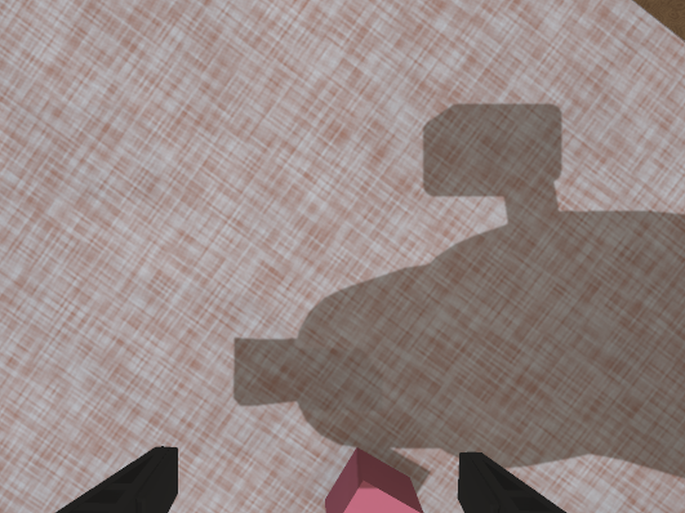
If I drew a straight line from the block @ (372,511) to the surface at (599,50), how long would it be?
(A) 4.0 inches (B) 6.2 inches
B
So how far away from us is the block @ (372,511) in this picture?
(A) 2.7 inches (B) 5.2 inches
B
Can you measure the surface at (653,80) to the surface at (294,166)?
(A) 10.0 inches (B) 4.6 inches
B
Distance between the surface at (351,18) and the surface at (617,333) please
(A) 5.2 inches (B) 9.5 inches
A
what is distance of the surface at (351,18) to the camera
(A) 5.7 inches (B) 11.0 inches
A
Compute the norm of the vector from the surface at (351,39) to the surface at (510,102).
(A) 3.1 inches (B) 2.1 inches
B
